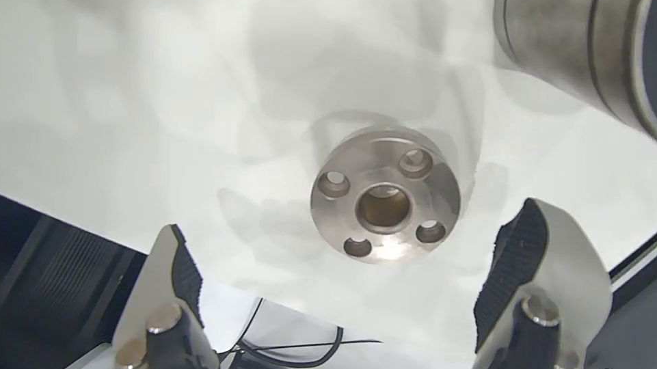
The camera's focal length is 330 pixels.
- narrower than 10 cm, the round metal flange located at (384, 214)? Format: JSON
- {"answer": true}
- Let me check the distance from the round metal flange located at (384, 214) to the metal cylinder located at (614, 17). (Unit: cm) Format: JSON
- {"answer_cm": 8}
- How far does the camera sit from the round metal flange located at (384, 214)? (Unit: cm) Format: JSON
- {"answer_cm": 12}
